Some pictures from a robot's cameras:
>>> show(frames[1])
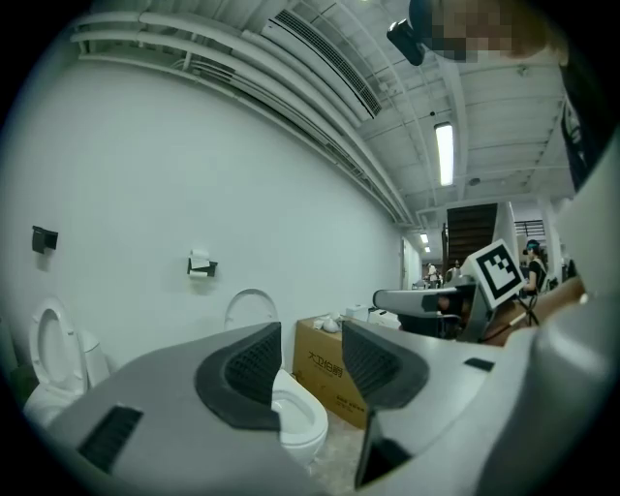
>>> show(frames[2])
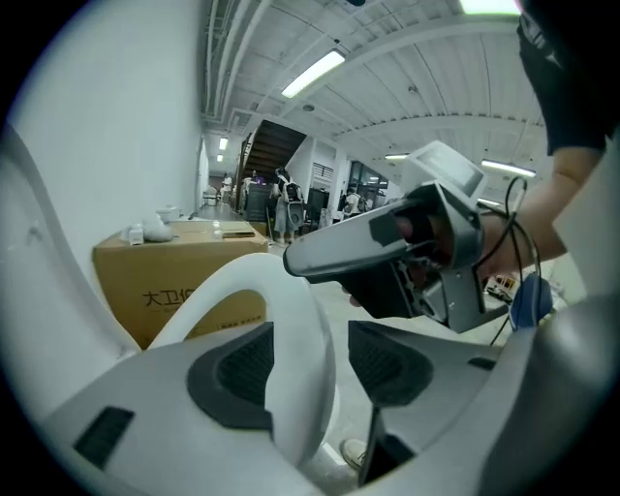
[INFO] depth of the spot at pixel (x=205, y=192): 434.6 centimetres
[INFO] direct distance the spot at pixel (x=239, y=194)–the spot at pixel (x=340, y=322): 449.7 centimetres
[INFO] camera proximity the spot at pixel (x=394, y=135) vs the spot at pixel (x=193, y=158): the spot at pixel (x=193, y=158)
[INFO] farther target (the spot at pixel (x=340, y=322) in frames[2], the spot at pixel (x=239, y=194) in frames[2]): the spot at pixel (x=239, y=194) in frames[2]
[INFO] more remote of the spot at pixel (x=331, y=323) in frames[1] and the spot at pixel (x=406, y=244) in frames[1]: the spot at pixel (x=406, y=244) in frames[1]
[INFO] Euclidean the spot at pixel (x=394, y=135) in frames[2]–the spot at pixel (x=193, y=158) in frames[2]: 462.0 centimetres
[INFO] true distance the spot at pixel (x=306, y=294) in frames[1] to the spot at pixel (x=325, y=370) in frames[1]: 68.3 centimetres
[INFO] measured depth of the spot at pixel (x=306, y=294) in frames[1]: 138.4 centimetres
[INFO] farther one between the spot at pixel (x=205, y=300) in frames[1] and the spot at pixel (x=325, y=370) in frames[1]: the spot at pixel (x=325, y=370) in frames[1]
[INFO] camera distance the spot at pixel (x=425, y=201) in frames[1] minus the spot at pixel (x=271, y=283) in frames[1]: 175.5 centimetres
